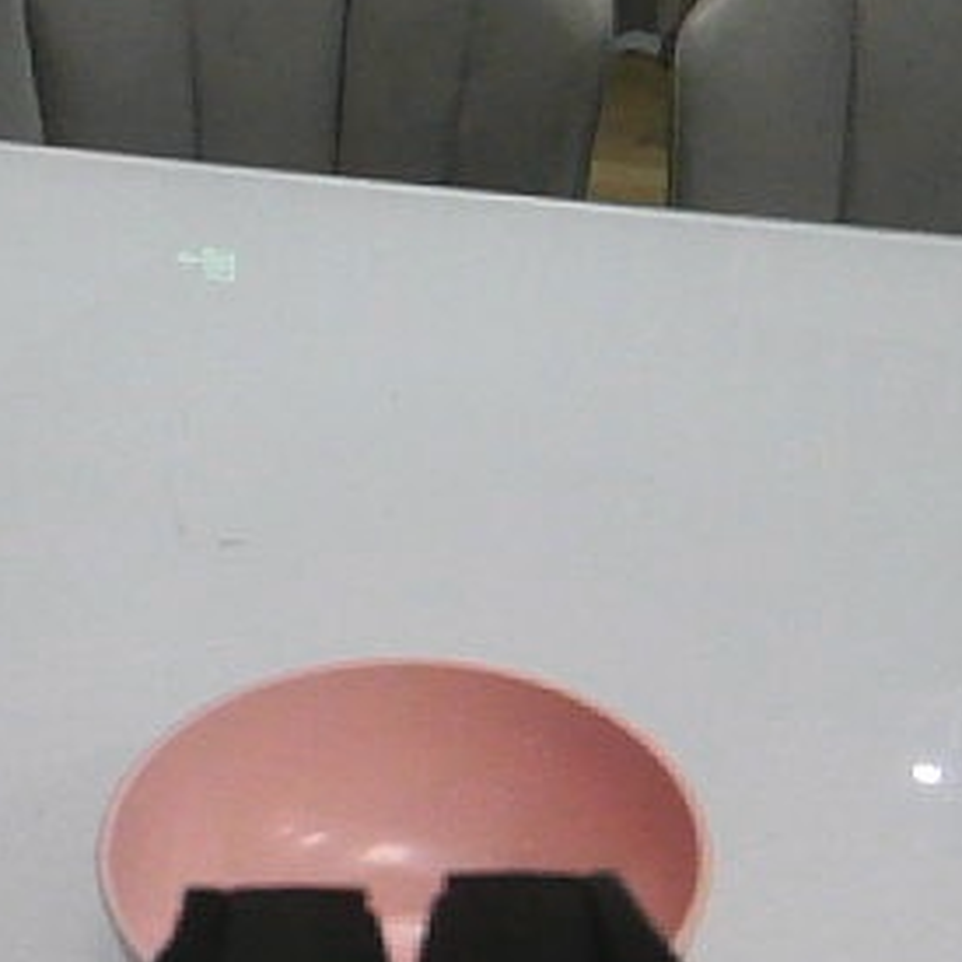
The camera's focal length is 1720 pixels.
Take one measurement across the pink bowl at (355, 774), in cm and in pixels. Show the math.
True span ≈ 13.1 cm
Edges: (106, 829), (701, 829)
Span in pixels = 701 - 106 = 595 px
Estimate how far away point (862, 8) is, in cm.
123.3
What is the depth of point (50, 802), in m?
0.48
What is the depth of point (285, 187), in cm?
94.4
